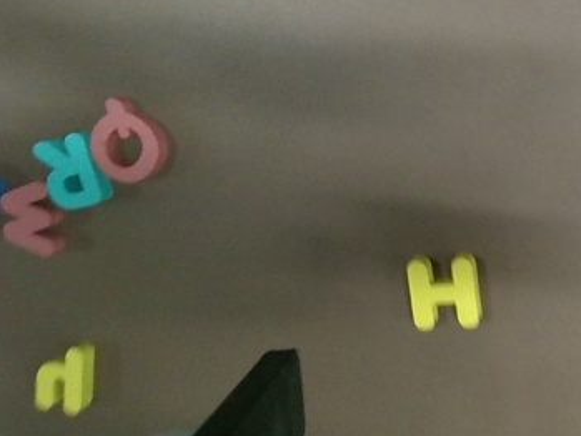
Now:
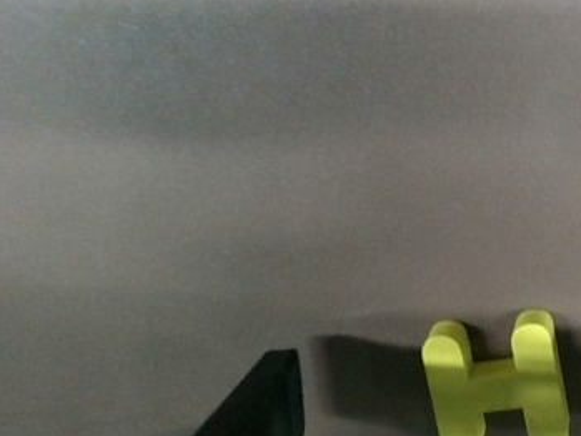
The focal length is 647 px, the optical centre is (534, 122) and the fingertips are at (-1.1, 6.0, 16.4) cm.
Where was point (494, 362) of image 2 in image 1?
[445, 279]
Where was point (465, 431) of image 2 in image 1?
[427, 311]
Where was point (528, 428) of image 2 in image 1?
[459, 315]
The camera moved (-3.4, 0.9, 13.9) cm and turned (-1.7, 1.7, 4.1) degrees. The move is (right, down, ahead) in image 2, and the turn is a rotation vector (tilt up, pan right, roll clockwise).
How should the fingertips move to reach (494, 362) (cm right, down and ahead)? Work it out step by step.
In image 1: (445, 279)
Lens distortion: small
With the camera's turn undone = (445, 279) rotated by (1.7, -1.7, -4.1) degrees = (437, 266)
Parallax in y = 266 − 362 = -96 px
Pixels from centre = 266 − 122 = 144 px
Depth = (focal length × move down − pixels from centre × move ahead) / parallax = (647 × 0.9 − 144 × 13.9) / (-96) = (582.3 − 2001.6) / (-96) = -1419.3 / (-96) = 14.8 cm
Right of the camera = (x − centre x) × depth / focal length = (494 − 534) × 14.8 / 647 = -0.9 cm
Down from the camera = (y − centre y) × depth / focal length = (362 − 122) × 14.8 / 647 = 5.5 cm
From the fingertips = (right, down, depth) − fingertips = (-0.9, 5.5, 14.8) − (-1.1, 6.0, 16.4) = (0.2, -0.5, -1.6) cm
Between the fingers? yes
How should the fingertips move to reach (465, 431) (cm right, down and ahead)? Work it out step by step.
In image 1: (427, 311)
Lens distortion: small
With the camera's turn undone = (427, 311) rotated by (1.7, -1.7, -4.1) degrees = (421, 299)
Parallax in y = 299 − 431 = -132 px
Pixels from centre = 299 − 122 = 177 px
Depth = (focal length × move down − pixels from centre × move ahead) / parallax = (647 × 0.9 − 177 × 13.9) / (-132) = (582.3 − 2460.3) / (-132) = -1878 / (-132) = 14.2 cm
Right of the camera = (x − centre x) × depth / focal length = (465 − 534) × 14.2 / 647 = -1.5 cm
Down from the camera = (y − centre y) × depth / focal length = (431 − 122) × 14.2 / 647 = 6.8 cm
From the fingertips = (right, down, depth) − fingertips = (-1.5, 6.8, 14.2) − (-1.1, 6.0, 16.4) = (-0.4, 0.8, -2.2) cm
Between the fingers? yes
